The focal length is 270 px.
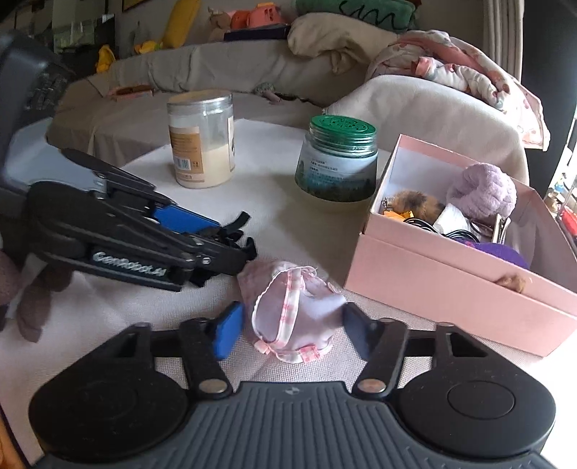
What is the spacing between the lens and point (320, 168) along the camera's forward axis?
24.1 centimetres

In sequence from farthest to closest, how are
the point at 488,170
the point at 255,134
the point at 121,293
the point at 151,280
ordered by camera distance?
the point at 255,134, the point at 488,170, the point at 121,293, the point at 151,280

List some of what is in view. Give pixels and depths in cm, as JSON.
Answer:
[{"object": "open pink box", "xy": [433, 274], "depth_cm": 15.1}, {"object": "pink-and-white drawstring pouch", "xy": [296, 318], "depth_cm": 13.0}, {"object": "green-lidded jar", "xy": [337, 162], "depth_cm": 23.2}]

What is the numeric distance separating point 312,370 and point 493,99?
0.548 m

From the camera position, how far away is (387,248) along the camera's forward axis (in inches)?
6.11

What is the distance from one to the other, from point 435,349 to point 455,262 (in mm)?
89

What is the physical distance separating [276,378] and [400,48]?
728mm

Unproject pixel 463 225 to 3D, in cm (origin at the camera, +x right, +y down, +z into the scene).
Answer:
(16.5, -1.7, 22.3)

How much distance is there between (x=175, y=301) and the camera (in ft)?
0.572

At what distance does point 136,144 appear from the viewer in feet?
2.283

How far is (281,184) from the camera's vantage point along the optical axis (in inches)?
11.96

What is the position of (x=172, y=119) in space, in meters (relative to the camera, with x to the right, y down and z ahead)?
(-0.128, -0.132, 0.242)

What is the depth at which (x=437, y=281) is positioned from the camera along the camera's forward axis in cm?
15.2

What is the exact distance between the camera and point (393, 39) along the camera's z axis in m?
0.694

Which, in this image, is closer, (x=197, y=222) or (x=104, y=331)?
(x=104, y=331)

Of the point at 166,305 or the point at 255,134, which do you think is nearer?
the point at 166,305

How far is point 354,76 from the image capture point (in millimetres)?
836

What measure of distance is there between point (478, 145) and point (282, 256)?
1.050 ft
